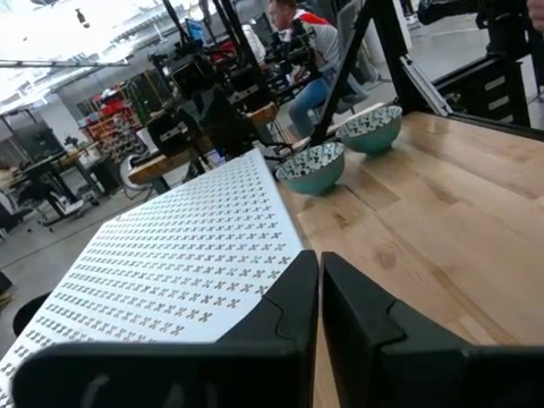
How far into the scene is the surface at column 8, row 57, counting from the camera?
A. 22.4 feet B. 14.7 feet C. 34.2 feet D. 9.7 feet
B
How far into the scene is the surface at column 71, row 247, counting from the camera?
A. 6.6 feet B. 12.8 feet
B
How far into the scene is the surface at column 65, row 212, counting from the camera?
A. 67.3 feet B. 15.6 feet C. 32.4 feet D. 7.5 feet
B
